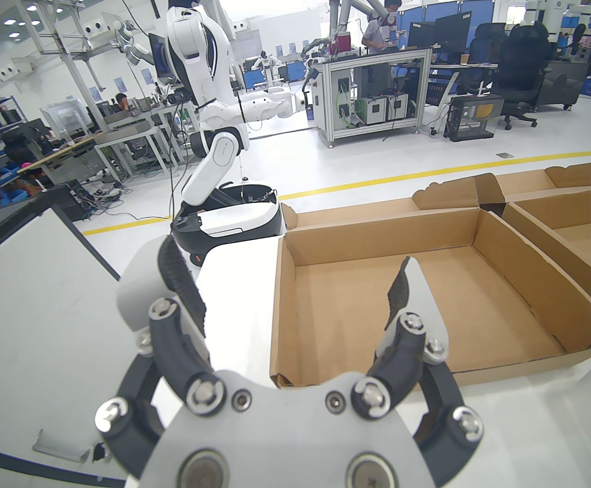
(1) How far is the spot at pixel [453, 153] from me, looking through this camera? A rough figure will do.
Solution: Around 222 centimeters.
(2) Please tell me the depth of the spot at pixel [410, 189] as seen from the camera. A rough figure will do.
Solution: Its depth is about 183 centimeters.
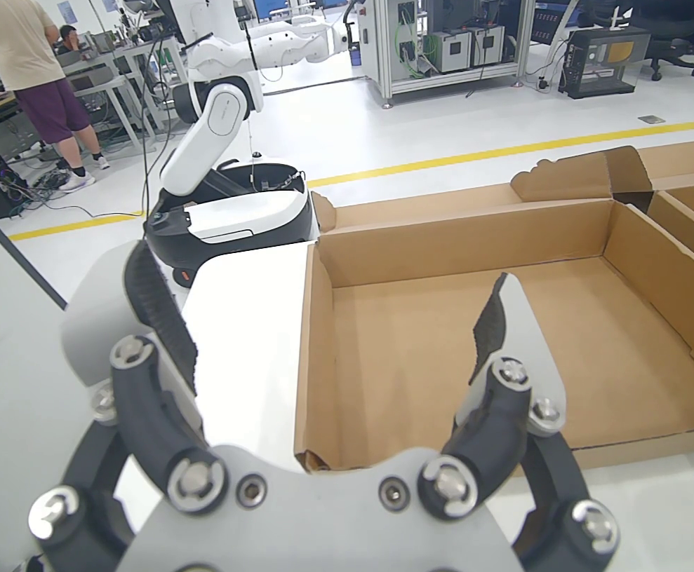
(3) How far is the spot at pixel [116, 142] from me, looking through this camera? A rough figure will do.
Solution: Around 309 centimeters.
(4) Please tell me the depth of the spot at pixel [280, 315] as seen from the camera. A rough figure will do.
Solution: Its depth is about 39 centimeters.
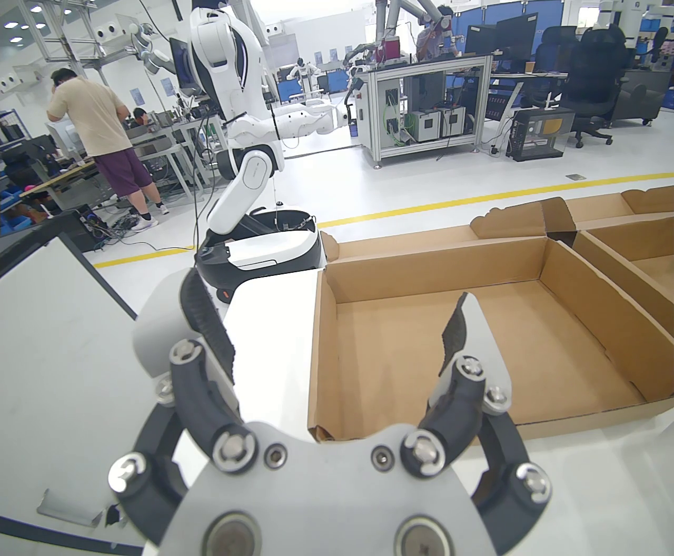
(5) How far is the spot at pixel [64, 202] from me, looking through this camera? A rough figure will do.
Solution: Around 262 centimeters.
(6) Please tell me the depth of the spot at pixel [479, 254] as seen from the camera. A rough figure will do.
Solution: Its depth is about 35 centimeters.
